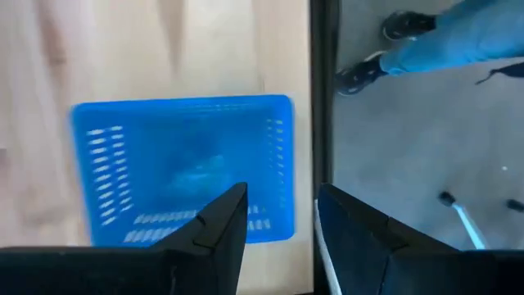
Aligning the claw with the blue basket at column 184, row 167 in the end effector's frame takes 9 centimetres to the left and 5 centimetres down.
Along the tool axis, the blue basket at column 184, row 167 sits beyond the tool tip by 13 centimetres.
